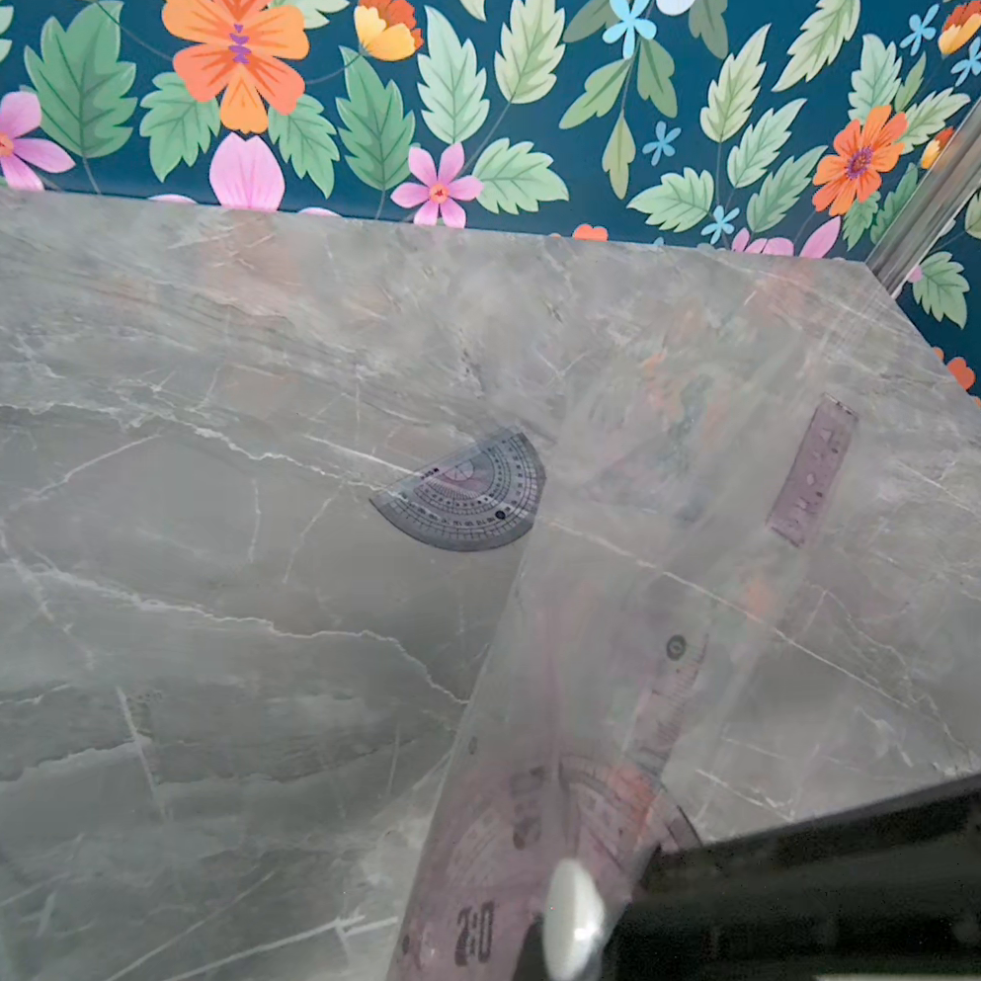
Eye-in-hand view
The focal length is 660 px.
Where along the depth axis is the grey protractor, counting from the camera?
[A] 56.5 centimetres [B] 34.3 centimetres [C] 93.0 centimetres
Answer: [B] 34.3 centimetres
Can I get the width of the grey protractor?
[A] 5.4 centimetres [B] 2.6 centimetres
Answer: [A] 5.4 centimetres
